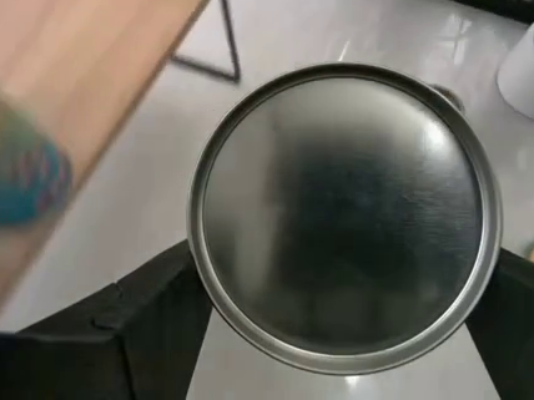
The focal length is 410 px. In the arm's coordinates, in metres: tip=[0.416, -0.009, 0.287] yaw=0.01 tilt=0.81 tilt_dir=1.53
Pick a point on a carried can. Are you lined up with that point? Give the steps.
Carried can: pixel (344, 212)
Where the gripper would land if it went straight down: (335, 250)
Gap right in the picture ≈ -0.001 m
Gap up in the picture ≈ 0.003 m
Picture right, in the arm's axes = (cos(yaw), sin(yaw)) = (cos(0.01), sin(0.01)) = (1.000, 0.010)
Picture up, in the arm's axes = (-sin(yaw), cos(yaw)) = (-0.010, 1.000)
Move = gap right · picture right + gap up · picture up = -0.001 · (1.000, 0.010) + 0.003 · (-0.010, 1.000) = (-0.001, 0.003) m
Goal = tip + move = (0.416, -0.009) + (-0.001, 0.003) = (0.415, -0.006) m
Length of the move = √((-0.001)² + 0.003²) = 0.003 m
Lined up (within 0.02 m)? 0.003 < 0.02, so yes
